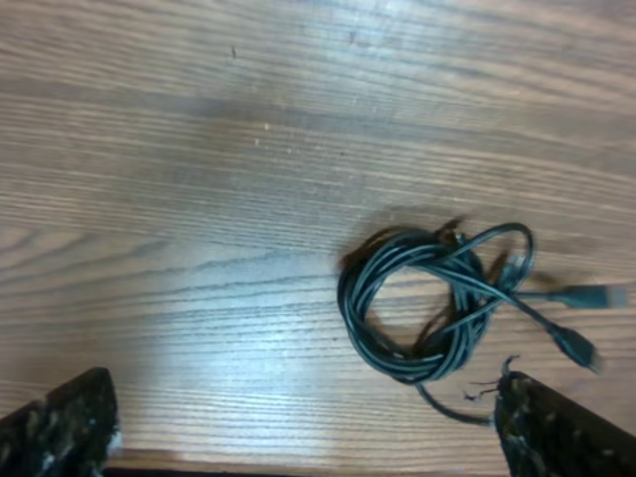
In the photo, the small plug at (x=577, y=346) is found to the right of the gripper.
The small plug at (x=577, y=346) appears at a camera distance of 31.4 centimeters.
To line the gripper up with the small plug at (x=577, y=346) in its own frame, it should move 19.8 centimeters right and 13.7 centimeters down.
